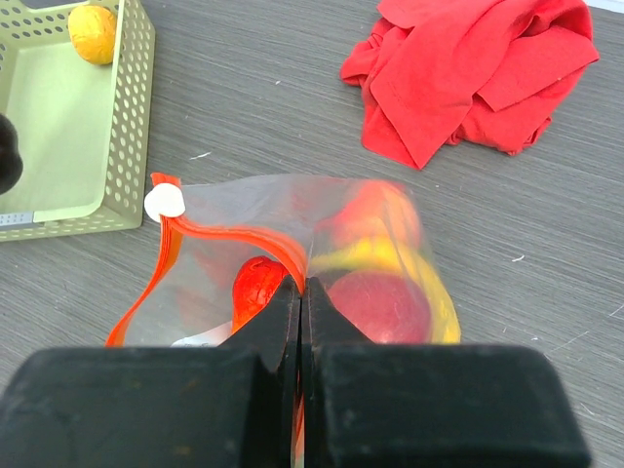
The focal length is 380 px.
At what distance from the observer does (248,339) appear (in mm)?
86

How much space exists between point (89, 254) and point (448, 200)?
381 millimetres

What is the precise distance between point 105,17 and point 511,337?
0.55m

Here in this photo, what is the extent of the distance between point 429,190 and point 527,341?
16.5 centimetres

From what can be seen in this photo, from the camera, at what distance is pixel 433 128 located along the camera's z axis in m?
0.37

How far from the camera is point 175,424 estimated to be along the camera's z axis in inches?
1.20

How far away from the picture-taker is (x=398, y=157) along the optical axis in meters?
0.40

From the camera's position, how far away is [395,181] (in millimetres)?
391

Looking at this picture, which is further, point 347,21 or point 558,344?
point 347,21

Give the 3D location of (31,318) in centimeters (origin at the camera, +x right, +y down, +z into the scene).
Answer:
(-28.8, 8.4, 39.7)

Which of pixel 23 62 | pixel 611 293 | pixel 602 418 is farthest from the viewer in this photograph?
pixel 23 62

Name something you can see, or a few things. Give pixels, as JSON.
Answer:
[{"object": "white slider", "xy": [164, 203]}]

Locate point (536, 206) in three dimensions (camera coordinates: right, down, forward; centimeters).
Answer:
(22.3, -3.1, 36.8)

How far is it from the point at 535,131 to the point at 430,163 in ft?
0.33

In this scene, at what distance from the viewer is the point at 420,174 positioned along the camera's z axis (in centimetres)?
39.1

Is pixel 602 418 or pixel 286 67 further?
pixel 286 67

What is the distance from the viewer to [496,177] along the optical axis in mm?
380

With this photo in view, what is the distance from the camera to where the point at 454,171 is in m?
0.39
